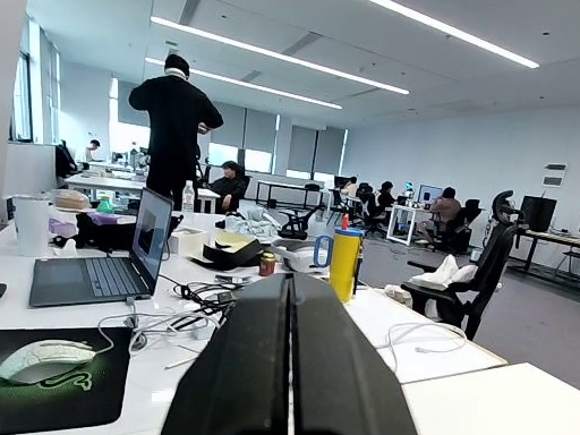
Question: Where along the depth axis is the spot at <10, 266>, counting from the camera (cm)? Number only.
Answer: 90.2

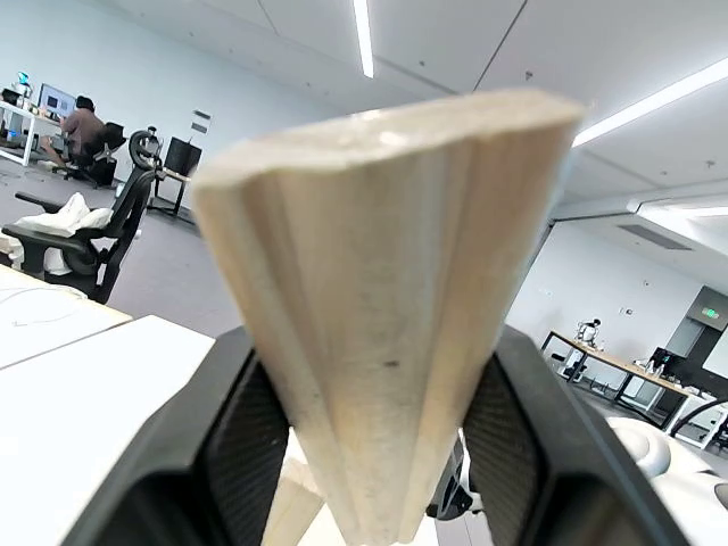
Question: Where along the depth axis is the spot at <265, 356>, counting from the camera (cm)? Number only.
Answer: 6.3

